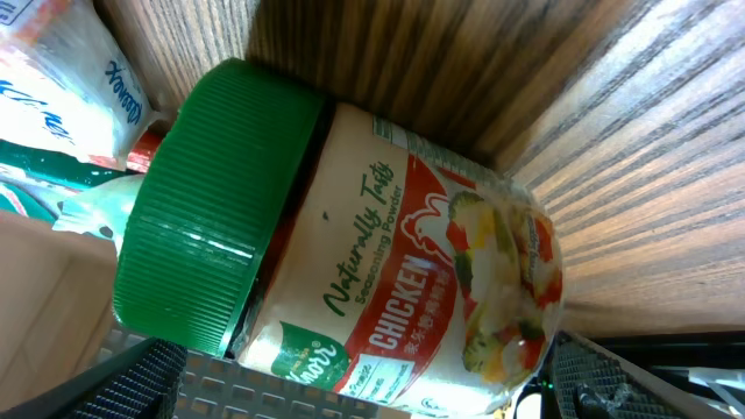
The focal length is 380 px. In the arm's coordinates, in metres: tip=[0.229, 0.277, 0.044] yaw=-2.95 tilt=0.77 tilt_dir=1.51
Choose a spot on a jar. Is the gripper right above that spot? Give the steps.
Jar: at (340, 257)
Going straight down, the gripper lands at: (414, 156)
Error right in the picture ≈ -0.008 m
Error up in the picture ≈ 0.031 m (measured parallel to the ground, though from here the point appears below the landing spot)
Picture right, in the arm's axes = (cos(yaw), sin(yaw)) = (cos(-2.95), sin(-2.95)) = (-0.982, -0.190)
Picture up, in the arm's axes = (-sin(yaw), cos(yaw)) = (0.190, -0.982)
Move = error right × picture right + error up × picture up = -0.008 × (-0.982, -0.190) + 0.031 × (0.190, -0.982) = (0.014, -0.029) m
New position = tip + move = (0.229, 0.277) + (0.014, -0.029) = (0.243, 0.248) m
Length of the move = √(0.014² + (-0.029)²) = 0.032 m
Lined up (within 0.02 m)? 0.032 ≥ 0.02, so no
